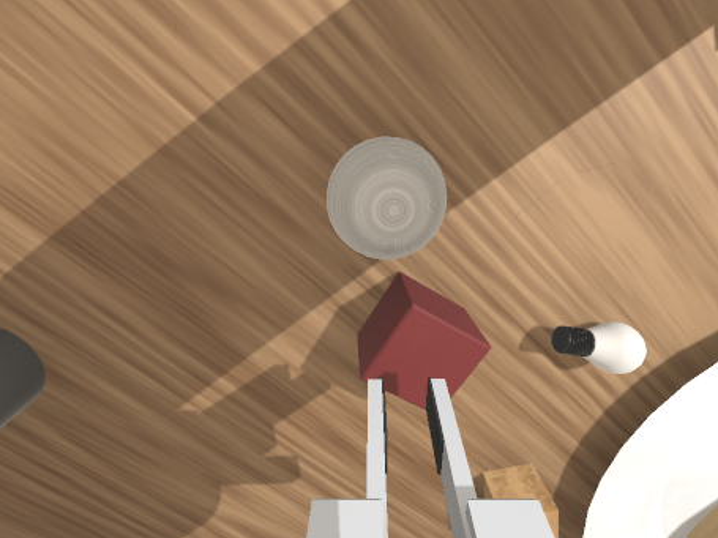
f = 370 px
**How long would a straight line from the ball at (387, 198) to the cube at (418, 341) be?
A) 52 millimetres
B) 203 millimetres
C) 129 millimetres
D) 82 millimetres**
A

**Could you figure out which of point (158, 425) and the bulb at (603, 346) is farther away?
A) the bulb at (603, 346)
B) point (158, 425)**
B

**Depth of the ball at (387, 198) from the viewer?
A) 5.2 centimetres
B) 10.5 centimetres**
B

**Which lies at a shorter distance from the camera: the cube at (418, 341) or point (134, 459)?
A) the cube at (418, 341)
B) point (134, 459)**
A

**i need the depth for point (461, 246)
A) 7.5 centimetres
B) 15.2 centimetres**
B

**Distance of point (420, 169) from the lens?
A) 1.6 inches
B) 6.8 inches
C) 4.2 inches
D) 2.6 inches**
C

